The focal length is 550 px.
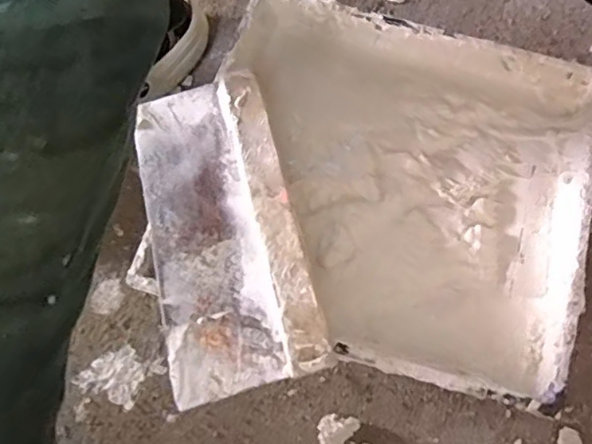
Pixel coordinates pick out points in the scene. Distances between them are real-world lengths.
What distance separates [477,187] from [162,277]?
10.43 inches

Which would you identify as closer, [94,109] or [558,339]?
[94,109]

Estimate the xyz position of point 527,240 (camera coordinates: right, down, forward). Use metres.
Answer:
(0.196, 0.015, 0.445)

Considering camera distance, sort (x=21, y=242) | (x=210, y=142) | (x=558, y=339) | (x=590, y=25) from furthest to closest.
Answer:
(x=590, y=25) → (x=210, y=142) → (x=558, y=339) → (x=21, y=242)

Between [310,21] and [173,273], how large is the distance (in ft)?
0.856

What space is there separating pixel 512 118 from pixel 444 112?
0.207ft

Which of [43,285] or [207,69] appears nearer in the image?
[43,285]

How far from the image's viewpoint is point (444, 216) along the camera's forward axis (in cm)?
45.1

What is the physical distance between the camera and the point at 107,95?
0.287 meters

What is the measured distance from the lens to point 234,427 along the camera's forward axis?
1.538ft

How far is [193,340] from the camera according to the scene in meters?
0.410

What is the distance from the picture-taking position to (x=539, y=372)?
1.337ft

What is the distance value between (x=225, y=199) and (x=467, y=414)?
0.857ft

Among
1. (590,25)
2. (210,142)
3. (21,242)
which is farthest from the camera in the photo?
(590,25)

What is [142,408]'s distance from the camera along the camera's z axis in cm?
48.0

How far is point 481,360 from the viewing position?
420 millimetres

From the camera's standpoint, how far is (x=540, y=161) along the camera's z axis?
1.510 feet

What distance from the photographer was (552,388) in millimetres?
382

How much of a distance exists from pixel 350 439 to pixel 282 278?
152mm

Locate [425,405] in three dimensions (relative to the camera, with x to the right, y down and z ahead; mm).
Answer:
(108, 147, 458)

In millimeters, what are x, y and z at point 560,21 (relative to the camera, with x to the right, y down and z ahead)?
(285, -216, 538)

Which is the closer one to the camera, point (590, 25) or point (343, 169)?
point (343, 169)

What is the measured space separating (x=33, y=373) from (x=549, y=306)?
348 millimetres
